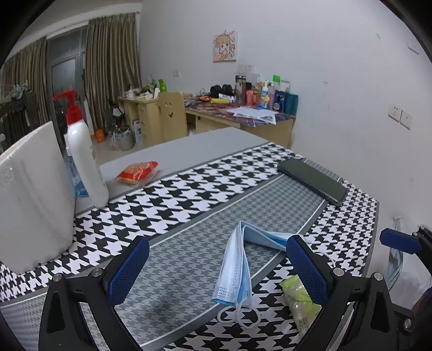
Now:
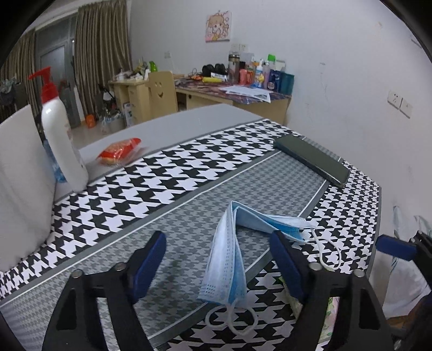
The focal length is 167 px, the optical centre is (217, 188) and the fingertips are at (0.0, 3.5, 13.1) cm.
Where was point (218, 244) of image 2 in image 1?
[229, 255]
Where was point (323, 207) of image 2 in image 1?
[320, 225]
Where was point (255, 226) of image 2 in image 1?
[259, 241]
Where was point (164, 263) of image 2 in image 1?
[182, 271]
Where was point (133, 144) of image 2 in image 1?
[151, 167]
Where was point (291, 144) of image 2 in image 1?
[293, 167]
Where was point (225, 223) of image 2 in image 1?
[235, 238]
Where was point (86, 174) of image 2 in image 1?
[107, 191]
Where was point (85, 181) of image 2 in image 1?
[106, 198]
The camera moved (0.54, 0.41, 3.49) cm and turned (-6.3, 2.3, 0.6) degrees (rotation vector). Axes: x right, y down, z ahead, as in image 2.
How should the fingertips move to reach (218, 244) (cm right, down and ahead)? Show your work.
Match in image 1: (229, 255)
Lens distortion: too large to triangulate
Estimated depth ≈ 13.0 cm
Right of the camera ≈ 0.1 cm
Down from the camera ≈ 4.6 cm
Offset = (right, down, depth) − fingertips = (0.1, 4.6, 13.0) − (0.0, 3.5, 13.1) = (0.1, 1.1, -0.1) cm
Would the fingertips close on that exact spot? maybe
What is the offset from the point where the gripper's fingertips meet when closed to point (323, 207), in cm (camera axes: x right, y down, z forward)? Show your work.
Match in image 1: (320, 225)
Lens distortion: too large to triangulate
Estimated depth ≈ 20.0 cm
Right of the camera ≈ 15.0 cm
Down from the camera ≈ 2.8 cm
Offset = (right, down, depth) − fingertips = (15.0, 2.8, 20.0) − (0.0, 3.5, 13.1) = (15.0, -0.7, 6.9) cm
Would the fingertips close on that exact spot? no
